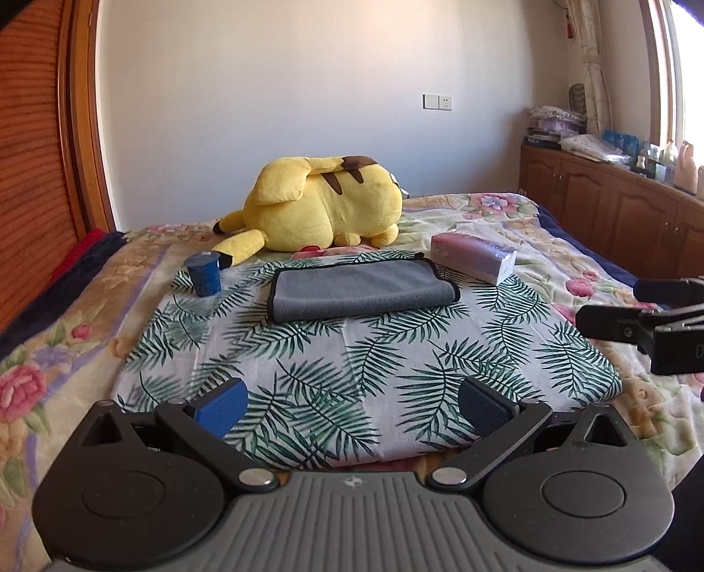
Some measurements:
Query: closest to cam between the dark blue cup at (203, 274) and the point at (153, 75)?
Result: the dark blue cup at (203, 274)
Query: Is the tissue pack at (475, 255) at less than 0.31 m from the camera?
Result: no
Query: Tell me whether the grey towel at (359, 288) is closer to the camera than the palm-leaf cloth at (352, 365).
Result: no
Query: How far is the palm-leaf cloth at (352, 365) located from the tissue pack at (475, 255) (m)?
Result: approximately 0.324 m
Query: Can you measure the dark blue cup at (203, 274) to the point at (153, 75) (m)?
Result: approximately 1.571 m
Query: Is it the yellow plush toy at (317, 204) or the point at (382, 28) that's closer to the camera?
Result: the yellow plush toy at (317, 204)
